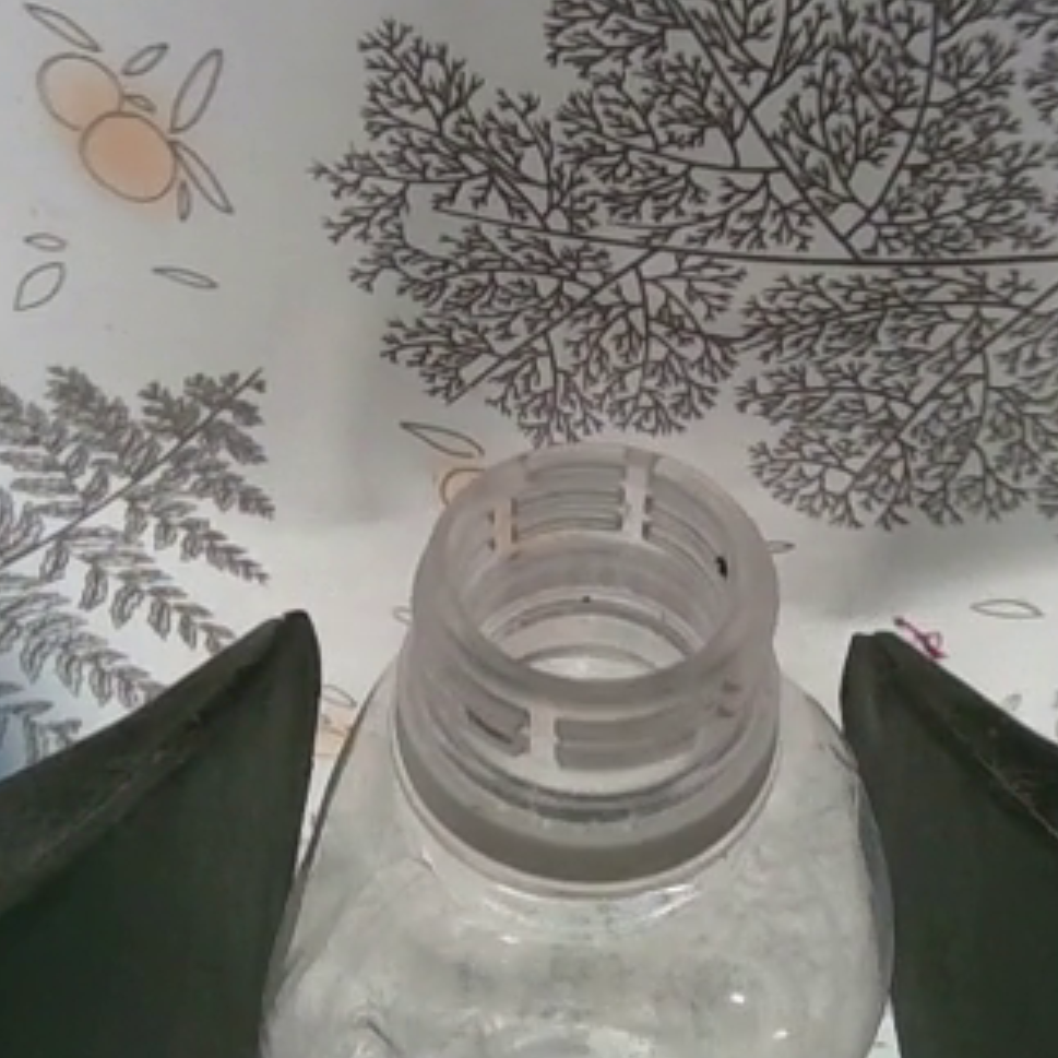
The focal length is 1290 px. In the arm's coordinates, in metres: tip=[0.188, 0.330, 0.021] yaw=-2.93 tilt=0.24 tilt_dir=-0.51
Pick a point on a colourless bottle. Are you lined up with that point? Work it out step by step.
Colourless bottle: pixel (584, 1017)
Where the gripper would land: (580, 651)
Offset right in the image ≈ 0.009 m
Offset up in the image ≈ 0.000 m
Image right, in the arm's axes = (cos(yaw), sin(yaw)) = (cos(-2.93), sin(-2.93)) = (-0.978, -0.210)
Image up, in the arm's axes = (-sin(yaw), cos(yaw)) = (0.210, -0.978)
Move = offset right × image right + offset up × image up = 0.009 × (-0.978, -0.210) + 0.000 × (0.210, -0.978) = (-0.009, -0.002) m
Target = tip + move = (0.188, 0.330) + (-0.009, -0.002) = (0.179, 0.328) m
Distance to move = √((-0.009)² + (-0.002)²) = 0.009 m
Lined up (within 0.02 m)? 0.009 < 0.02, so yes
